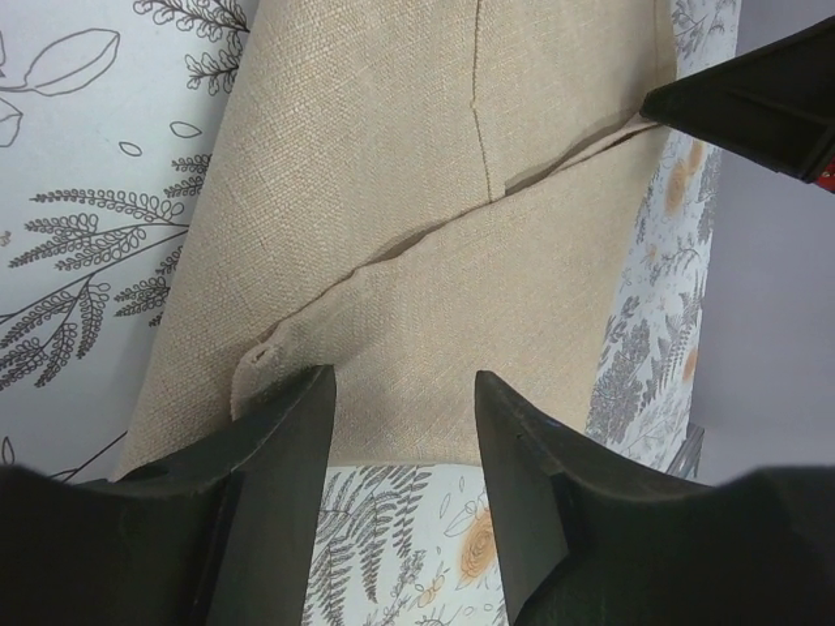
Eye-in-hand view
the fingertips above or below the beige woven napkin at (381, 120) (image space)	below
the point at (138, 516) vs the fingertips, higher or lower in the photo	lower
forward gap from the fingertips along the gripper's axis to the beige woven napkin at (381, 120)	5.2 cm
